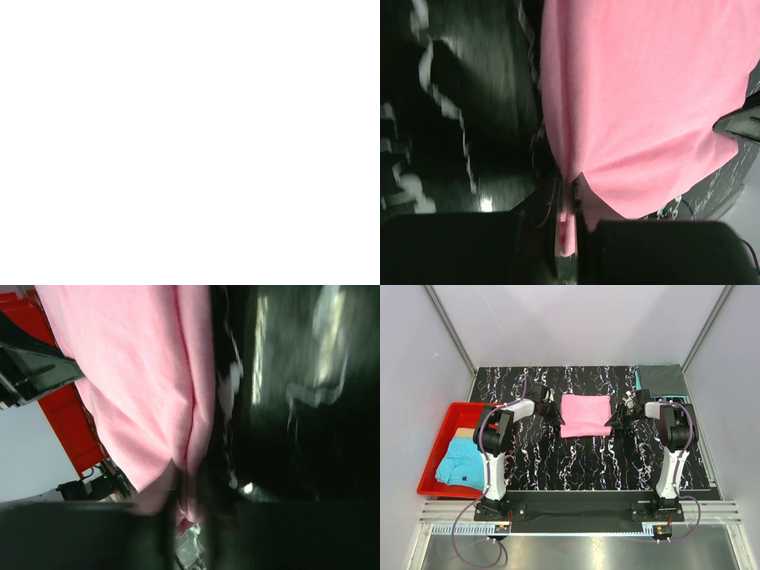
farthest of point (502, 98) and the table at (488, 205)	The table at (488, 205)
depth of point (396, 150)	9.0 cm
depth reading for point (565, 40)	10.6 cm
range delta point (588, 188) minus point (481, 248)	7.7 cm
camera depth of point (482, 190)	12.4 cm
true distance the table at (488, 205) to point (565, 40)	9.7 cm
